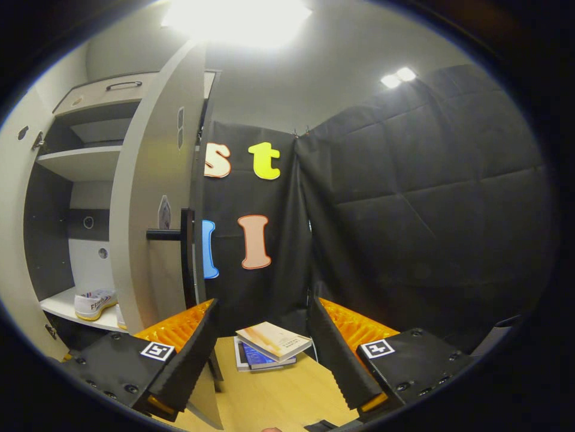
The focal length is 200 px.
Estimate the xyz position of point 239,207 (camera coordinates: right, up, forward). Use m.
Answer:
(-0.244, 0.052, 0.961)

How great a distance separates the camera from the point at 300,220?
1.072 m

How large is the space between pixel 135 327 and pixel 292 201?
104.3 cm

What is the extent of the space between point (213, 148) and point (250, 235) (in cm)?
58.4

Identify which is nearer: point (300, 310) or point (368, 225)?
point (368, 225)

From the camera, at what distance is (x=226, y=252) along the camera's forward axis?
880 millimetres

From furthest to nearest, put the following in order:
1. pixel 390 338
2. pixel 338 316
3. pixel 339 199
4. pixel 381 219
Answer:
pixel 339 199 → pixel 381 219 → pixel 338 316 → pixel 390 338

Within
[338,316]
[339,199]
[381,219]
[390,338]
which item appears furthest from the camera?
[339,199]

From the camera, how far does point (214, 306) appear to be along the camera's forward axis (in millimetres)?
130

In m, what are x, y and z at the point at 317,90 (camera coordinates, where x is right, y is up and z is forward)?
(0.258, 1.057, 1.133)

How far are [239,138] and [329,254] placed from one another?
2.963ft

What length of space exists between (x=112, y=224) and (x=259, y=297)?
94.9 centimetres

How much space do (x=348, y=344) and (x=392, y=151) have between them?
76.3 centimetres

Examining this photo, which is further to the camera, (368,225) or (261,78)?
(261,78)

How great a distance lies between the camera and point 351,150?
80.9 cm

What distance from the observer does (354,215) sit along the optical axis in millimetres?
766

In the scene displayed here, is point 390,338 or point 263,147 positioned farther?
point 263,147

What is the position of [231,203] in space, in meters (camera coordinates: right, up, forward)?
(-0.285, 0.076, 0.943)

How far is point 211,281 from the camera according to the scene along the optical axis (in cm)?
81.2

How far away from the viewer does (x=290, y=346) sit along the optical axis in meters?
0.560

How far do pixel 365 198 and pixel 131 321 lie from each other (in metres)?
0.792

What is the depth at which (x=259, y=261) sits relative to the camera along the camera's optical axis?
0.950 m

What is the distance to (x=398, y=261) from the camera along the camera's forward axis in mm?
580
